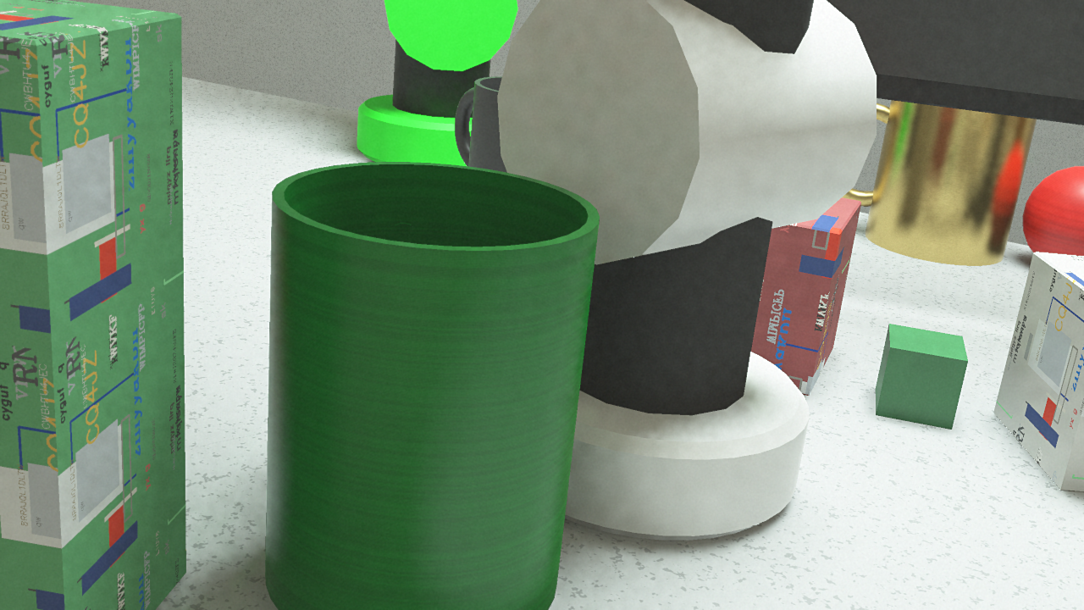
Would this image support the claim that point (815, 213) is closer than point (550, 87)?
No

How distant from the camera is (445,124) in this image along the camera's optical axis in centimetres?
78.7

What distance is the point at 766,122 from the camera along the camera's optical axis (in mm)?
337

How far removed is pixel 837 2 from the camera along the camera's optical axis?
566 millimetres

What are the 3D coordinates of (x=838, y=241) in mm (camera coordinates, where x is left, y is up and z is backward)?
(-120, 25, -470)

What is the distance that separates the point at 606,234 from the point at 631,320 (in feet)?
0.11

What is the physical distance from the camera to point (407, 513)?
28.7cm

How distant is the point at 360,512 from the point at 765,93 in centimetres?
16.4

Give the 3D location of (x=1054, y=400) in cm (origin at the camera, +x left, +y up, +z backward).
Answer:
(-19.4, -3.6, -44.0)

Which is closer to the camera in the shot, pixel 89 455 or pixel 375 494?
pixel 89 455

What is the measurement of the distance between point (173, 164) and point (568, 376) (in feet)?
0.36

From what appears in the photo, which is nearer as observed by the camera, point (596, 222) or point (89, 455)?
point (89, 455)

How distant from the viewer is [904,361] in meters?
0.47

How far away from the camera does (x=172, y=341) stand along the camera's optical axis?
0.30 meters

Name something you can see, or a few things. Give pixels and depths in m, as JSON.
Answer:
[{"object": "block", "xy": [920, 376], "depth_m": 0.470}]

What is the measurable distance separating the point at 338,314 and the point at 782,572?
0.17 metres

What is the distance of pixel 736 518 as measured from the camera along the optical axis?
371 millimetres

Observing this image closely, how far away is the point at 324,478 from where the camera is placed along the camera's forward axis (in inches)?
11.40
